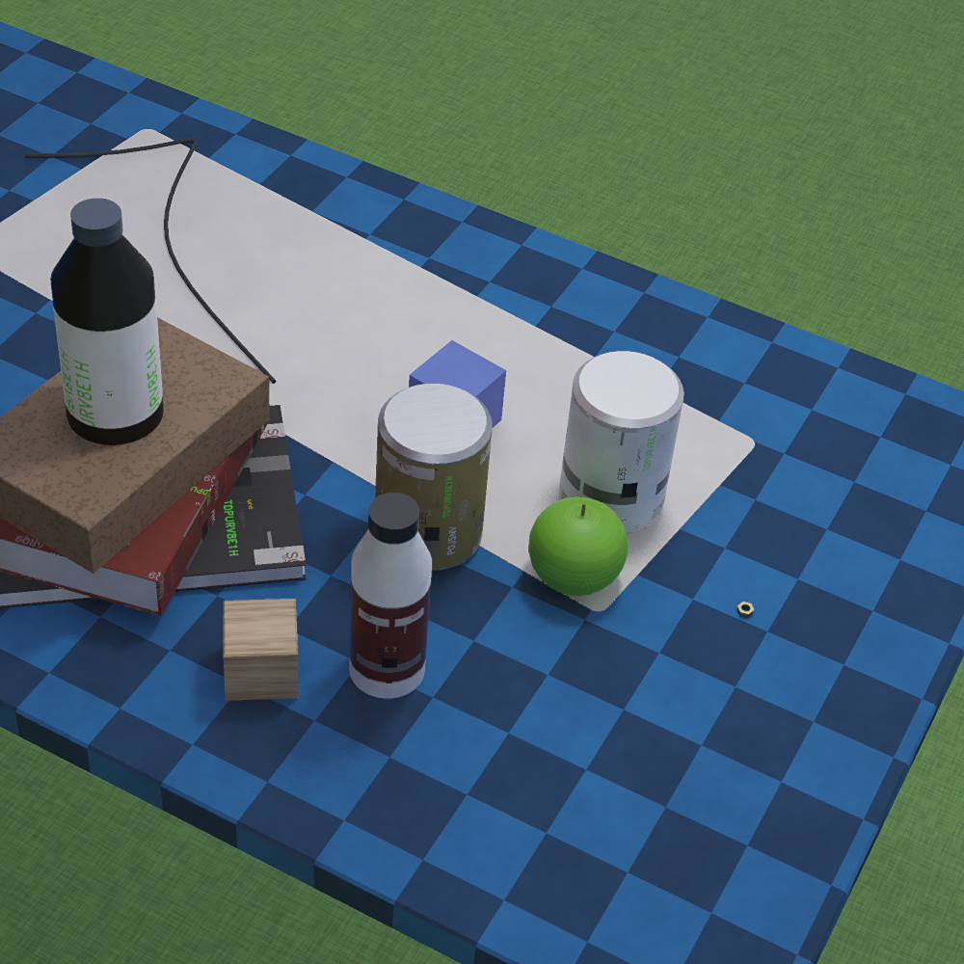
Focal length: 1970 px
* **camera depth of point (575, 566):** 1.27 m
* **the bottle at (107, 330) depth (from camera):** 1.19 m
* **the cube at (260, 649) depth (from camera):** 1.21 m
